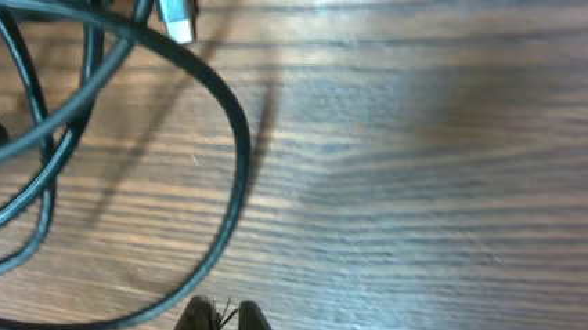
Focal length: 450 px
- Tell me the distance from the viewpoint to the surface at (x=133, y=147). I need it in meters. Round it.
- 0.15 m
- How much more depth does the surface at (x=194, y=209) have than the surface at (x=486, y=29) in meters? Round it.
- 0.04 m
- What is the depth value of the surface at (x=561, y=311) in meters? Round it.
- 0.13 m
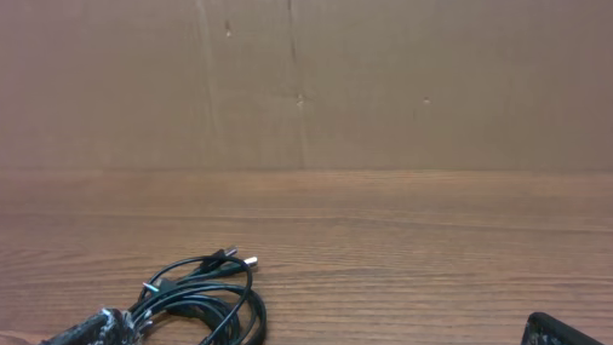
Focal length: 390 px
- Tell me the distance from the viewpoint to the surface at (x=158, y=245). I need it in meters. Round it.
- 0.49 m
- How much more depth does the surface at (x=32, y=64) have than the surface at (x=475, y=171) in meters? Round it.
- 0.11 m
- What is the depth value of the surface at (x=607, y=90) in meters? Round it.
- 0.51 m
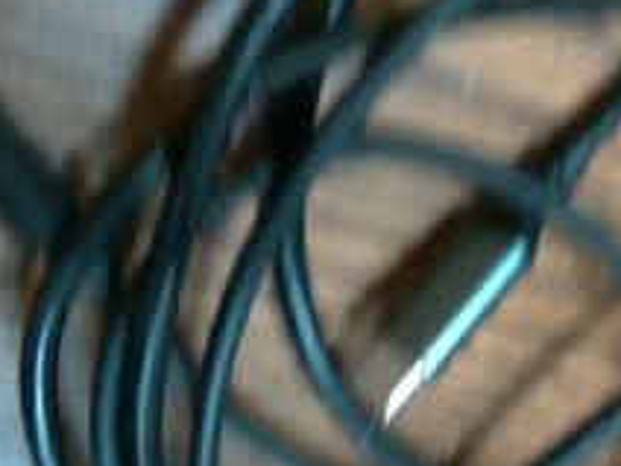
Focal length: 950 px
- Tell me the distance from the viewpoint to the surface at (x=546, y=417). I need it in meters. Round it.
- 0.15 m
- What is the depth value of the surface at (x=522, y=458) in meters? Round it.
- 0.16 m
